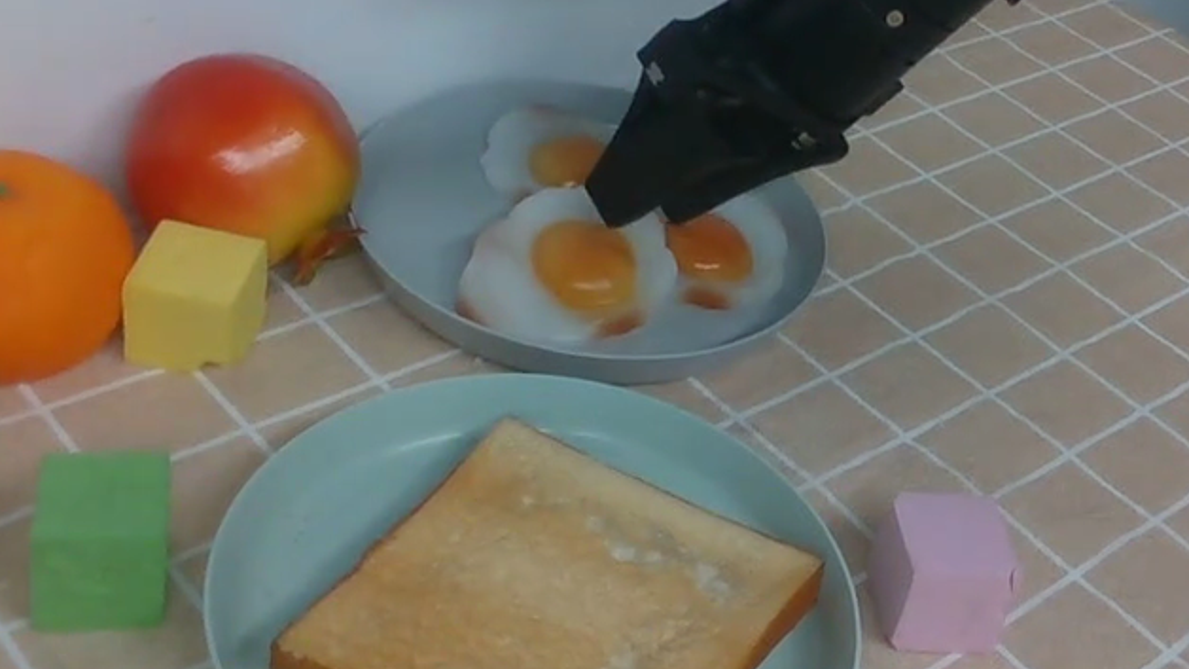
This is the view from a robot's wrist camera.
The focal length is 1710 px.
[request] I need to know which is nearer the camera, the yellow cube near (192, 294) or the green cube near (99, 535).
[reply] the green cube
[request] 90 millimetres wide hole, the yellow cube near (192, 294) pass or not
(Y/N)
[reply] Y
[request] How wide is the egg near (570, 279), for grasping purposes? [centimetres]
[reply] roughly 7.2 centimetres
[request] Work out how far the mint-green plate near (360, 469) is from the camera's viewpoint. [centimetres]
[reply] roughly 55.6 centimetres
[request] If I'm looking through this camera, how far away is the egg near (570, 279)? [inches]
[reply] roughly 24.9 inches
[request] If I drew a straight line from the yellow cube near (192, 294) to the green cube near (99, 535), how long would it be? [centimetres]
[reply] roughly 10.5 centimetres
